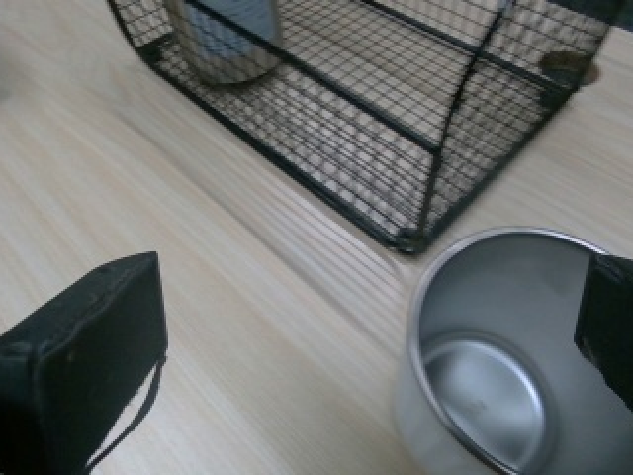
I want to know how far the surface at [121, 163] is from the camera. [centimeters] That's 32.8 centimeters.
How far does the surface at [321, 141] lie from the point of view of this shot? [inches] It's 12.6 inches away.
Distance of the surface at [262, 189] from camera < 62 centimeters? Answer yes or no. Yes.
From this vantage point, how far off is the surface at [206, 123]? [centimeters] Looks like 34.4 centimeters.
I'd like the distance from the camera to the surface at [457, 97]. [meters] It's about 0.159 meters away.
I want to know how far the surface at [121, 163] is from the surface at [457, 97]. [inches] Straight line: 10.3 inches.
